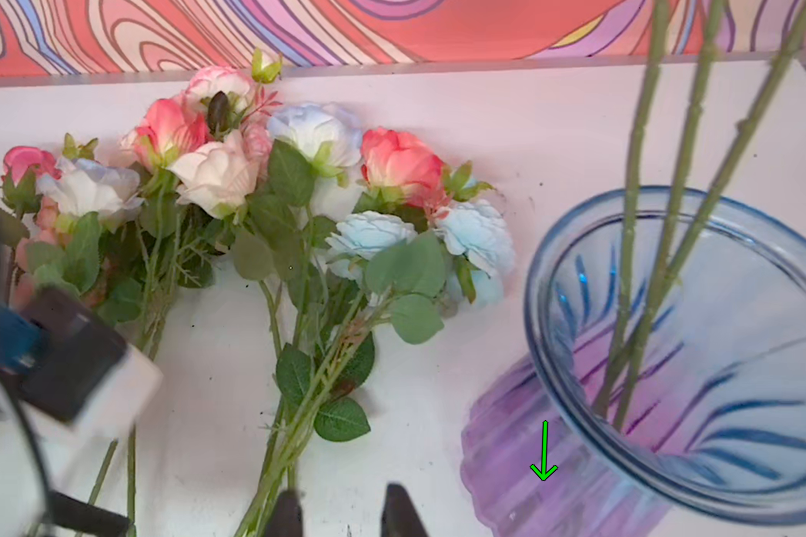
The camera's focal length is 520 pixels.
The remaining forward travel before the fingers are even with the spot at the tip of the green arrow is 9.9 cm.
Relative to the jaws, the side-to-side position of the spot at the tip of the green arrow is 9.9 cm to the right.
